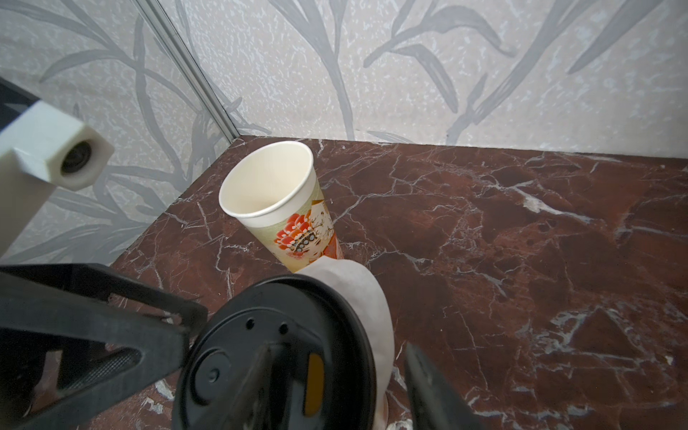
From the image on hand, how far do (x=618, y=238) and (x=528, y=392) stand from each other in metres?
0.187

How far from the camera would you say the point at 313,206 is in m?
0.211

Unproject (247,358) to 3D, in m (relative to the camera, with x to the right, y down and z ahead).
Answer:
(-0.037, 0.054, 0.100)

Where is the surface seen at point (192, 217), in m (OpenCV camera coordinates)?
(-0.304, 0.001, 0.512)

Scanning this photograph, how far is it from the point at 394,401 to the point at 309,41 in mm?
507

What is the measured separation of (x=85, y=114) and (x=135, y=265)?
0.296m

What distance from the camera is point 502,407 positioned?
204mm

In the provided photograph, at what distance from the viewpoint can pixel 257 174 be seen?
0.240 m

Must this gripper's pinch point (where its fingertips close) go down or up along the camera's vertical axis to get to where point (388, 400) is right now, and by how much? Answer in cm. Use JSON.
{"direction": "down", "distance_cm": 11.1}

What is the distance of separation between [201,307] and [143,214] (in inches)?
22.32

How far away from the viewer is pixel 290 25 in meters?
0.427

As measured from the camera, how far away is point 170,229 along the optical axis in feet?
1.665

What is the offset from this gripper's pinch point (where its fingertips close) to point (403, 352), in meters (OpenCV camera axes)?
(0.069, 0.080, 0.154)

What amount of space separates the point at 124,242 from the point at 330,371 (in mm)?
681

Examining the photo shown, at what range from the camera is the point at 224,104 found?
662 mm

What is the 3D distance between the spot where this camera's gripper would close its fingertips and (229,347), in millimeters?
47

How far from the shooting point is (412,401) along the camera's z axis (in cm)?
6.7

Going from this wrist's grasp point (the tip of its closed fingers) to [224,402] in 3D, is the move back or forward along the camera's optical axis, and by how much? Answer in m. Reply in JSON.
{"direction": "back", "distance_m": 0.033}

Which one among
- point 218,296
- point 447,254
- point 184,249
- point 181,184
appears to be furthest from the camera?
point 181,184

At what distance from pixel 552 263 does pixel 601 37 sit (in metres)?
0.248

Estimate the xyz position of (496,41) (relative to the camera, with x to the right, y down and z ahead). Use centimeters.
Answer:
(21.1, -21.6, 31.8)

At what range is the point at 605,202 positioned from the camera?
0.282m

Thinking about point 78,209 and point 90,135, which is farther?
point 78,209

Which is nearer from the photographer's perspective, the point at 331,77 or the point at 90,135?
the point at 90,135

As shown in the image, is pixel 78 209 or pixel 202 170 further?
pixel 202 170

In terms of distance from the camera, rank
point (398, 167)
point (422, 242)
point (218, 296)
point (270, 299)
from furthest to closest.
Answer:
point (398, 167), point (218, 296), point (422, 242), point (270, 299)

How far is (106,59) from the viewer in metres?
0.486
